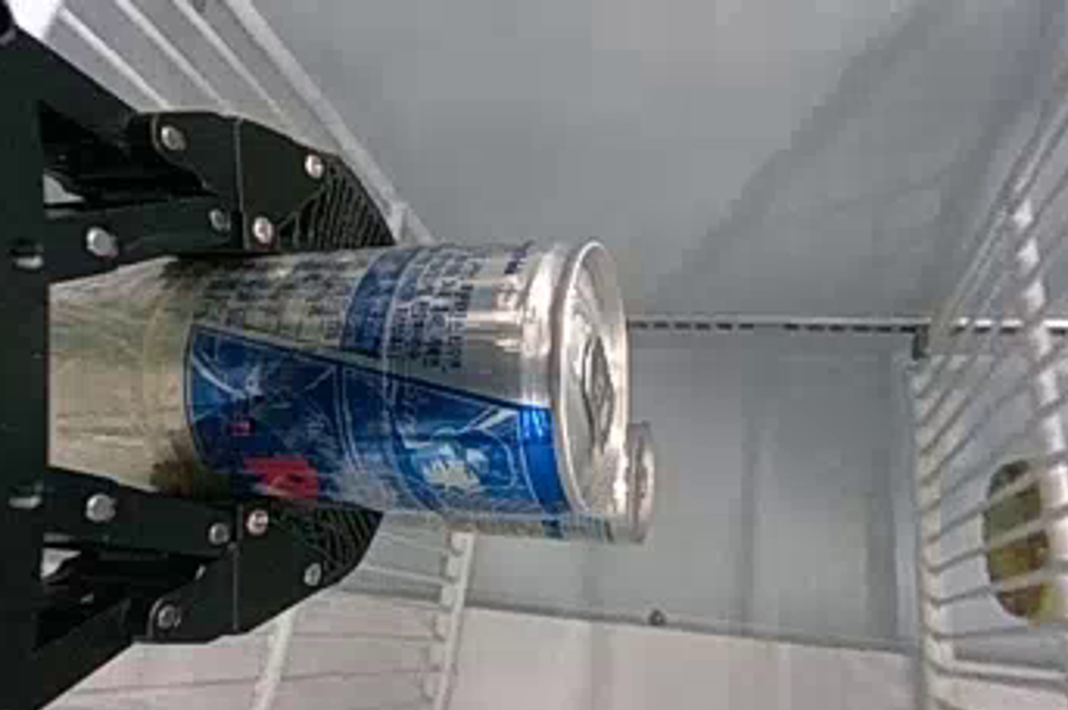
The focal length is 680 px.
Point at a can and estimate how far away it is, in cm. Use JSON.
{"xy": [390, 381], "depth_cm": 11.7}
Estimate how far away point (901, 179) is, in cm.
29.3
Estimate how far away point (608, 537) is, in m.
0.278
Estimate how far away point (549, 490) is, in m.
0.120
